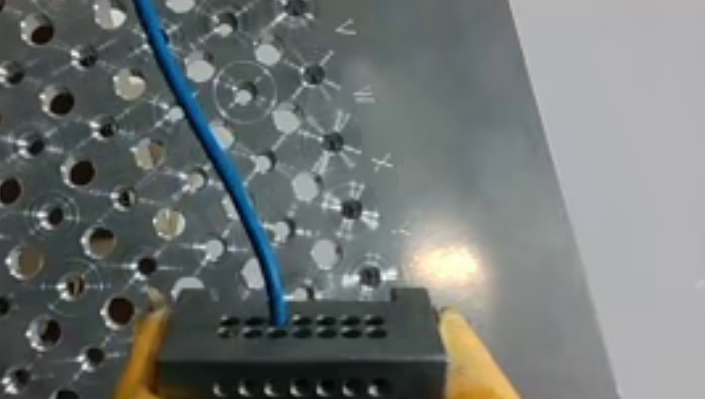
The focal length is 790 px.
When you look at this photo, can you tell me which of the two, the point at 46,395 or the black rectangular multi-hole connector at 302,344, is positioned farther away from the camera that took it?
=> the point at 46,395
Please report the distance between the lens and the point at 611,294.
=> around 24.4 cm
Which of these is closer to the viewer: the point at 278,381 or the point at 603,51?
=> the point at 278,381
how far away is the point at 318,252 from the camera in this shot
=> around 22.3 cm
